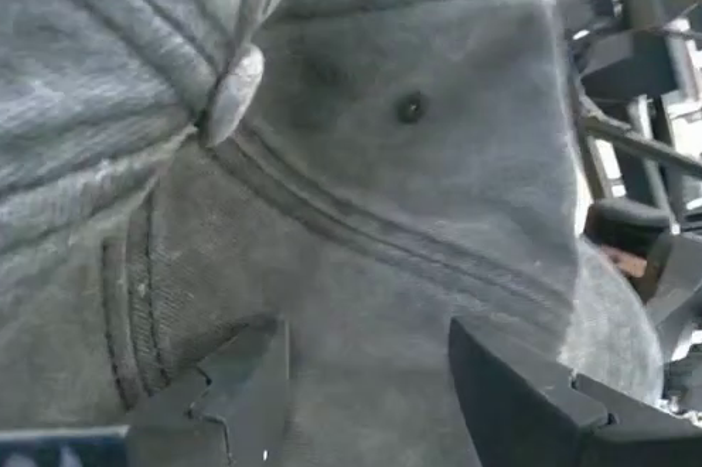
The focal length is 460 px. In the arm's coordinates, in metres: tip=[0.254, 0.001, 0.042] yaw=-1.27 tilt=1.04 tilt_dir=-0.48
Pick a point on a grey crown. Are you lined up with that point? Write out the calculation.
Grey crown: at (358, 237)
Going straight down, the gripper lands at: (325, 340)
Error right in the image ≈ 0.008 m
Error up in the image ≈ 0.029 m
Image right, in the arm's axes = (cos(yaw), sin(yaw)) = (cos(-1.27), sin(-1.27)) = (0.296, -0.955)
Image up, in the arm's axes = (-sin(yaw), cos(yaw)) = (0.955, 0.296)
Move = error right · image right + error up · image up = 0.008 · (0.296, -0.955) + 0.029 · (0.955, 0.296) = (0.030, 0.001) m
Goal = tip + move = (0.254, 0.001) + (0.030, 0.001) = (0.284, 0.002) m
Distance to move = √(0.030² + 0.001²) = 0.030 m
Lined up (within 0.02 m)? 0.030 ≥ 0.02, so no
